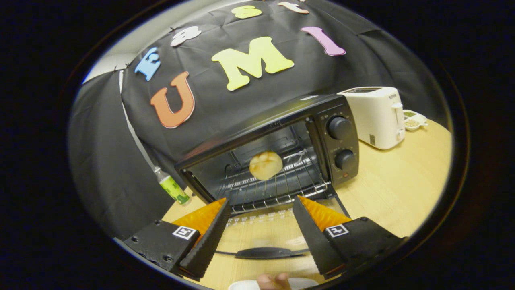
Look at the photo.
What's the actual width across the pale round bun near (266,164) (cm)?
6.5 centimeters
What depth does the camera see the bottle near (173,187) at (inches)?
14.3 inches
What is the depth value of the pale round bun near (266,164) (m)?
0.230 meters
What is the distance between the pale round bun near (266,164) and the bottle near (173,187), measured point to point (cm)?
35.6 centimeters
